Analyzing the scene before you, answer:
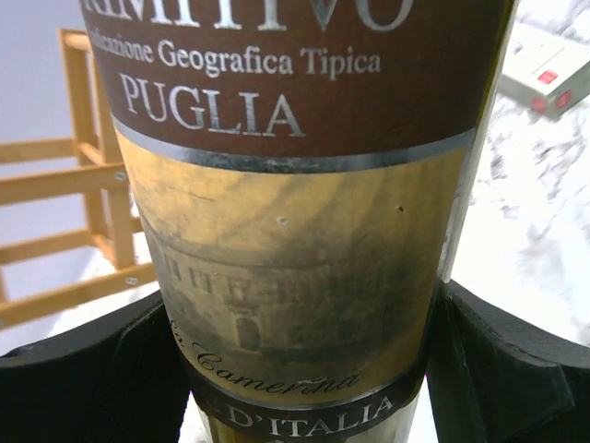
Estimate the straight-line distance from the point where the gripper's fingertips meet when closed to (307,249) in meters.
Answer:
0.083

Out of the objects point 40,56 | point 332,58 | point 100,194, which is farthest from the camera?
point 40,56

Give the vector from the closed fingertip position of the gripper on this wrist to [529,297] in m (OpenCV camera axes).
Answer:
(0.161, 0.034, 0.121)

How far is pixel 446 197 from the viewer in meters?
0.073

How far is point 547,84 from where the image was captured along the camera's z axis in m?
0.313

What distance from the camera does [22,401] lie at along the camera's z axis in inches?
2.38

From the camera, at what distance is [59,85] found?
623 millimetres

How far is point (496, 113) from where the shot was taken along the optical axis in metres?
0.368

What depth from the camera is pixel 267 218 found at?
0.065 metres

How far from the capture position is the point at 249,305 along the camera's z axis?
0.075 m

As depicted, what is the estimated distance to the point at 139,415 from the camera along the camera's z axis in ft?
0.313

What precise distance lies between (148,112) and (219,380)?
2.36 inches

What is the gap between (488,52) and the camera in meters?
0.061

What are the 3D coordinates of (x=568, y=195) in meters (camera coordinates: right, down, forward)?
(0.212, -0.021, 0.290)

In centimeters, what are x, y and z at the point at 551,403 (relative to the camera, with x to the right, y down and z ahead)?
(3.9, 2.8, 5.6)

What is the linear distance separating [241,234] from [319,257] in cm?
1.4

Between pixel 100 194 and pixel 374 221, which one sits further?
pixel 100 194

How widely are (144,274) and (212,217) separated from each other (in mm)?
369

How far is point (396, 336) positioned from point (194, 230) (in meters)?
0.049

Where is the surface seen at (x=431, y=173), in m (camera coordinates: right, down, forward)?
(0.024, -0.008, 0.067)

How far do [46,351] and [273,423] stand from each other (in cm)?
4.9

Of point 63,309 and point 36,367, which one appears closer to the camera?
point 36,367

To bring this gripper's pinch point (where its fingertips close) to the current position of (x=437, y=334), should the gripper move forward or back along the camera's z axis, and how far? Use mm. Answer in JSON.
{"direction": "back", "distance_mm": 34}

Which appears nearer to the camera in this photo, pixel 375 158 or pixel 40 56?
pixel 375 158

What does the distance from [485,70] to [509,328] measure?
0.056m

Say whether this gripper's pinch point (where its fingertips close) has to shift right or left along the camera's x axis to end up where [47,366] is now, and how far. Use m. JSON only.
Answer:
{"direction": "left", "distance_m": 0.046}

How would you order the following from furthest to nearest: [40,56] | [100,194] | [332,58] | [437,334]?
[40,56]
[100,194]
[437,334]
[332,58]
